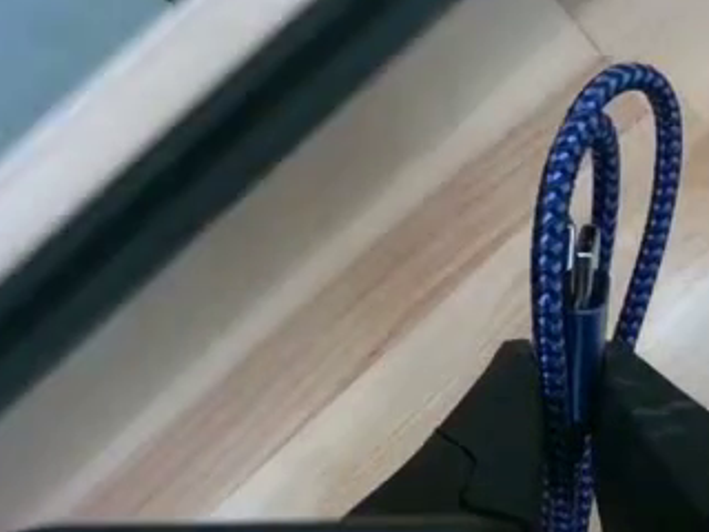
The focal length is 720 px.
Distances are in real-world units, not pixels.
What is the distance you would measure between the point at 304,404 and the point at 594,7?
0.131 metres

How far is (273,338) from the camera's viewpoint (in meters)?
0.199

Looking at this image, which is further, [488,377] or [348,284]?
[348,284]

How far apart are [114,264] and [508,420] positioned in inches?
5.27

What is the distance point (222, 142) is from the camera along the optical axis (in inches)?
7.19

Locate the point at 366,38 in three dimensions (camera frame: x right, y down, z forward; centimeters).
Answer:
(0.3, -5.5, 17.5)

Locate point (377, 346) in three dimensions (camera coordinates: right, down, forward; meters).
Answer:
(0.007, 0.022, 0.197)

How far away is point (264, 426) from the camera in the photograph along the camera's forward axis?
0.202 meters

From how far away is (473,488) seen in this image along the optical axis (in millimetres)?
63

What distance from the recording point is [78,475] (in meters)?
0.208

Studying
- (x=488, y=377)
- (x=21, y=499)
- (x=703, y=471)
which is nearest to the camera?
(x=703, y=471)

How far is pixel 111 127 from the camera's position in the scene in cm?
19.3

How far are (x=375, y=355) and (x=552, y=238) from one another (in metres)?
0.113

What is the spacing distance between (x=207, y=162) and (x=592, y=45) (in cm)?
10.3

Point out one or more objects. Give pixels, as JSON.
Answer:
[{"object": "purple cord", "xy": [603, 176]}]

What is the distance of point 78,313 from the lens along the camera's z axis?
189 mm

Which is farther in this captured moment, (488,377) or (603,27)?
(603,27)

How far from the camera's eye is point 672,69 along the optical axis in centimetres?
17.9
